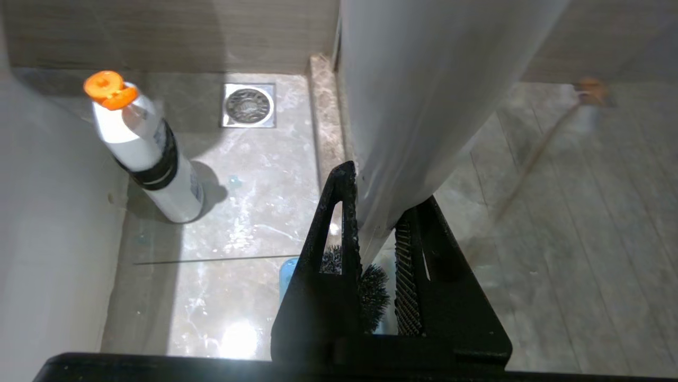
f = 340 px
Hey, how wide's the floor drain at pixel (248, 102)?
Something like 92 mm.

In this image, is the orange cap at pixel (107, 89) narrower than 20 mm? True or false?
false

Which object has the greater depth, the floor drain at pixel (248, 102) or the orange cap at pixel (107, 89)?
It would be the floor drain.

